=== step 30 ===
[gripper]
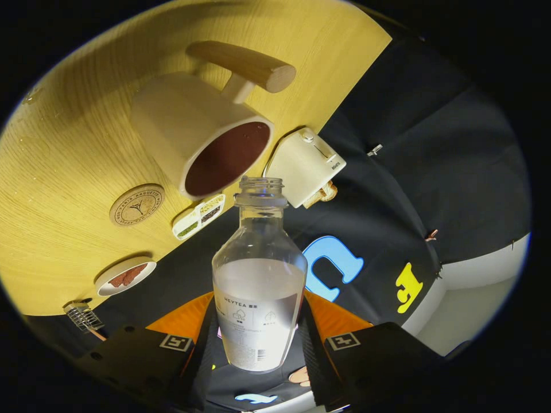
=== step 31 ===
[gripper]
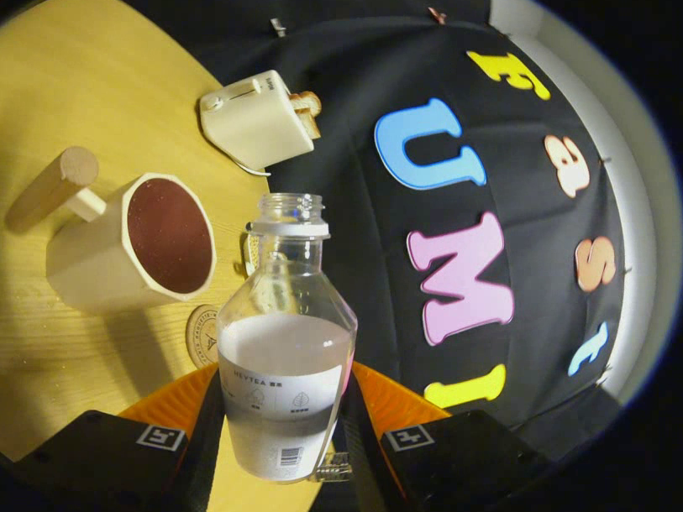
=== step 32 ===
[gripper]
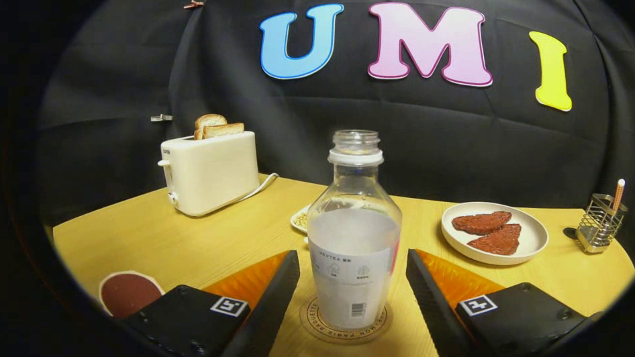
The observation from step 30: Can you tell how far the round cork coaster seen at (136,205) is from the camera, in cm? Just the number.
18.4

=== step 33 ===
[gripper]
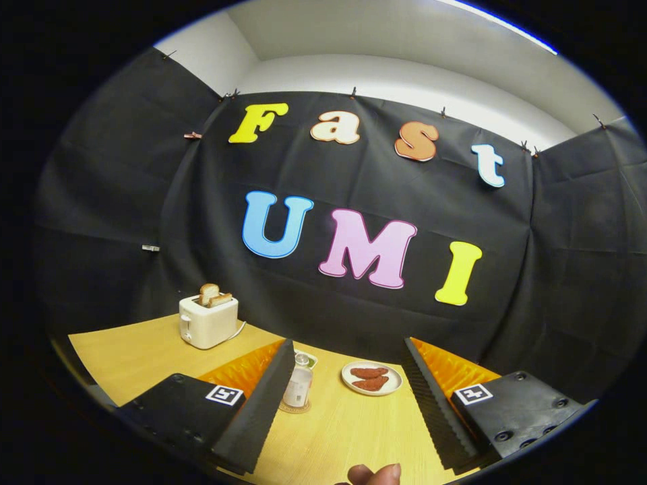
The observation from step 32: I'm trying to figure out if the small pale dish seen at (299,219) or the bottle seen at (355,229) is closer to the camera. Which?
bottle

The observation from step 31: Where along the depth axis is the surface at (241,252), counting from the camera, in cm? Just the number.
38.7

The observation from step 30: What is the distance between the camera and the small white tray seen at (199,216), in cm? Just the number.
37.6

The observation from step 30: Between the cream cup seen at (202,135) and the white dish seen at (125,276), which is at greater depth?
white dish

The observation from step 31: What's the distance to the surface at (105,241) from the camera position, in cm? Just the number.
7.8

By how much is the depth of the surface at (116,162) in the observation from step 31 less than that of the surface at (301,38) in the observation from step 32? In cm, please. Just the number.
37.3

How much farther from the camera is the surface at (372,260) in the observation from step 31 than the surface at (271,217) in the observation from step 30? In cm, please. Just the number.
61.3

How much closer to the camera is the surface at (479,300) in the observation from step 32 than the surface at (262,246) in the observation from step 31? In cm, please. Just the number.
4.4

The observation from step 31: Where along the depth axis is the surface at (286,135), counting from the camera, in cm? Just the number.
43.5

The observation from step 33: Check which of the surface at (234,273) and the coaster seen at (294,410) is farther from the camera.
surface at (234,273)

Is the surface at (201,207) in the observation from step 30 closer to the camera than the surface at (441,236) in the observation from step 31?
Yes

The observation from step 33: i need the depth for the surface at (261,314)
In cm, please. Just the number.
90.2

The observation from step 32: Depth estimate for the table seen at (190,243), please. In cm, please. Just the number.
30.0

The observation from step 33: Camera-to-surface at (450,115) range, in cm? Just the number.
82.2

